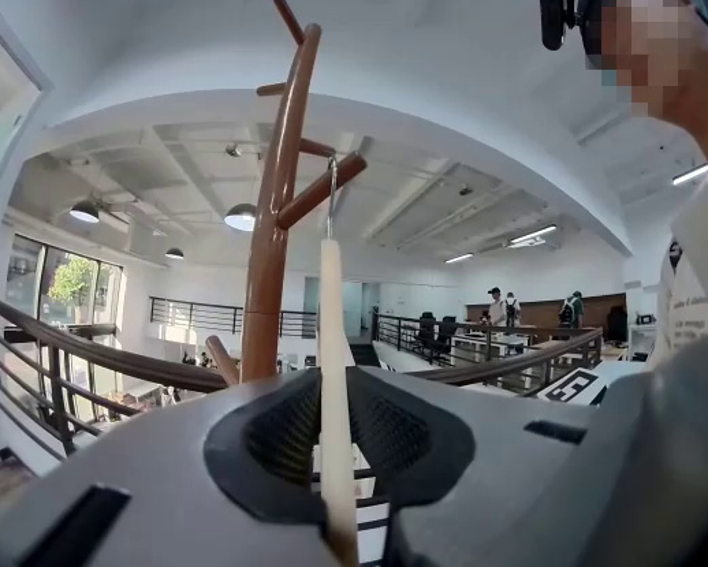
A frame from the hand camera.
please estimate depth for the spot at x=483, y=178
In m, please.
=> Depth: 3.04m.
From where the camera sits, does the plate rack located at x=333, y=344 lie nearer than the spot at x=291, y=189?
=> This image doesn't seem to have a plate rack in it.
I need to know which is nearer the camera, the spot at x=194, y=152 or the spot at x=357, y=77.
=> The spot at x=357, y=77 is closest.
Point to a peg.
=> x=324, y=186
